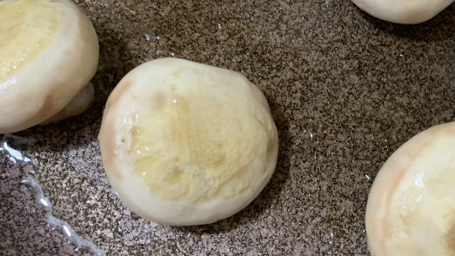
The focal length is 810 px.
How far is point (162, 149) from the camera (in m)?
0.182
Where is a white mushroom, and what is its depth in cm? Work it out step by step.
Location: (186, 141)
Opposite edges: (101, 124), (276, 159)
Size in pixels = √((276 - 101)² + (159 - 124)²) = 178 px
True size ≈ 4.1 cm
Distance = focal length × true size / size in pixels = 810 × 4.1 / 178 = 18.7 cm
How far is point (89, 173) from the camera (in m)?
0.203
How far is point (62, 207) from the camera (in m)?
0.201
